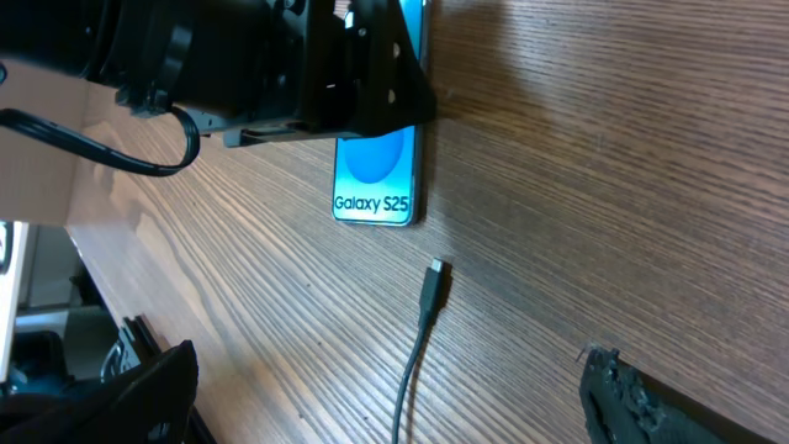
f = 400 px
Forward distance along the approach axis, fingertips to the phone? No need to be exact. About 17 cm
